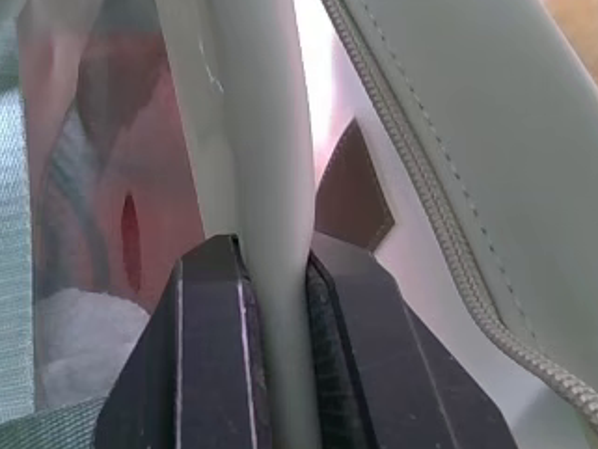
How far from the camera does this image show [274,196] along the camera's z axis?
0.271 feet

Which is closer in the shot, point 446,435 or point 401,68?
point 446,435

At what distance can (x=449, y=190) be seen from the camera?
0.11 metres

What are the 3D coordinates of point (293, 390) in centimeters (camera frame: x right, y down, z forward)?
(-0.1, 1.6, 7.2)

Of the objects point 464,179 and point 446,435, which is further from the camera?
point 464,179

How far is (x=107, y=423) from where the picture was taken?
6.1cm

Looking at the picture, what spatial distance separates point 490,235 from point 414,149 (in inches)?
0.68

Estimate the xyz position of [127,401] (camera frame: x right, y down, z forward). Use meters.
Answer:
(-0.015, 0.016, 0.063)

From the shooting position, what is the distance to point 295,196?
0.08 m

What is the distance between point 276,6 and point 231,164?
20 mm

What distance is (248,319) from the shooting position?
7.1cm

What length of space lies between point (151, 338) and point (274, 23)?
0.136ft

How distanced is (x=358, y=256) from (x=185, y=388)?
0.03 meters

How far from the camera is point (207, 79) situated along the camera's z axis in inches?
3.55

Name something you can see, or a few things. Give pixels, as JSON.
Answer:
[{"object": "pouch", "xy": [477, 116]}]

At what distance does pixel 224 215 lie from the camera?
87 mm

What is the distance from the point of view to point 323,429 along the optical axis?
0.228 feet
